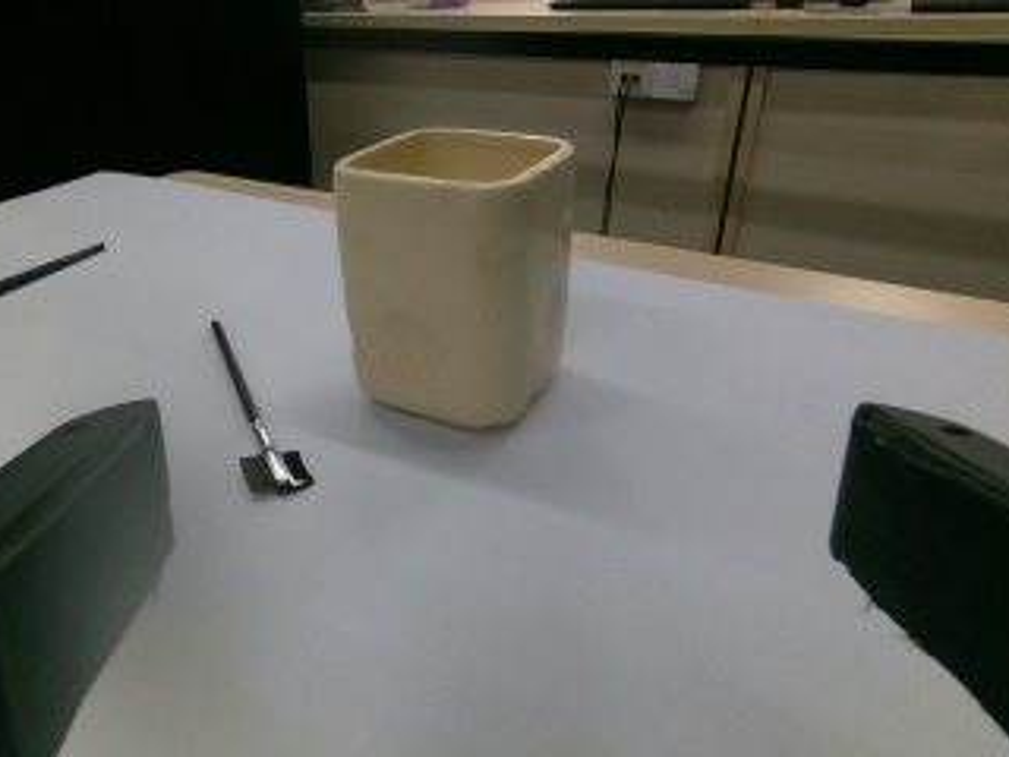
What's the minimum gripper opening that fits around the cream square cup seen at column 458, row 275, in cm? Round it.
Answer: Approx. 10cm
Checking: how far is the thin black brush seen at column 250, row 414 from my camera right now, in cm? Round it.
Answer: Approx. 31cm
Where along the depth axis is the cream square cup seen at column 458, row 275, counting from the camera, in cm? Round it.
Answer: Approx. 25cm
